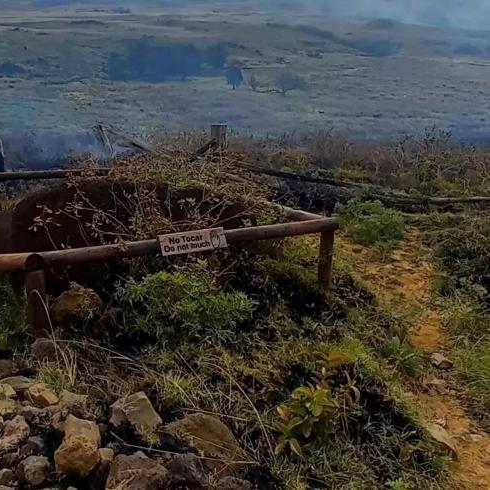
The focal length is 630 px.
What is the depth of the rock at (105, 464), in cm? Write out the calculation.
Edge pixels: (106, 447), (103, 481)
Actual size: about 13.7 cm
Apparent size = sqrt((106 - 103)^2 + (481 - 447)^2) = 34 px
Depth = focal length * actual size / apparent size = 630 * 13.7 / 34 = 253.9 cm
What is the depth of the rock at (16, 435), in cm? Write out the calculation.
Edge pixels: (14, 416), (14, 449)
Actual size: about 13.5 cm
Apparent size = 449 - 416 = 33 px
Depth = focal length * actual size / apparent size = 630 * 13.5 / 33 = 257.7 cm
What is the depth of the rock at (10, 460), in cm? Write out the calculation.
Edge pixels: (0, 460), (20, 460)
Actual size: about 8.3 cm
Apparent size = 20 - 0 = 20 px
Depth = focal length * actual size / apparent size = 630 * 8.3 / 20 = 261.4 cm
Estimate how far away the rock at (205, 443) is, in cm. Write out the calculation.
Edge pixels: (177, 419), (237, 469)
Actual size: about 35.4 cm
Apparent size = sqrt((237 - 177)^2 + (469 - 419)^2) = 78 px
Depth = focal length * actual size / apparent size = 630 * 35.4 / 78 = 285.9 cm
